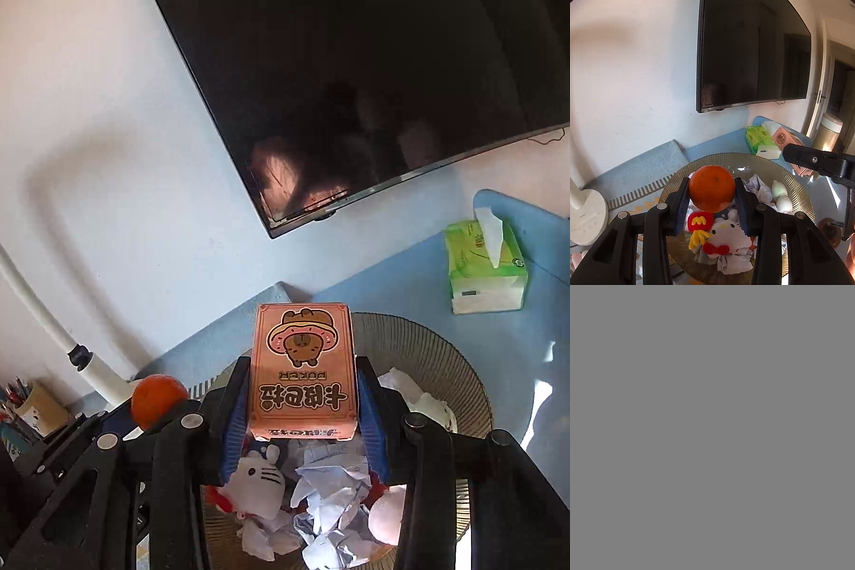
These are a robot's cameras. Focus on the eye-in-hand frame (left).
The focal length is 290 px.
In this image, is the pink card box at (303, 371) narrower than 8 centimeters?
yes
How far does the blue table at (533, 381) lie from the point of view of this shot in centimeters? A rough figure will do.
approximately 21 centimeters
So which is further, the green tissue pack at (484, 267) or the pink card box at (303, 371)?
the green tissue pack
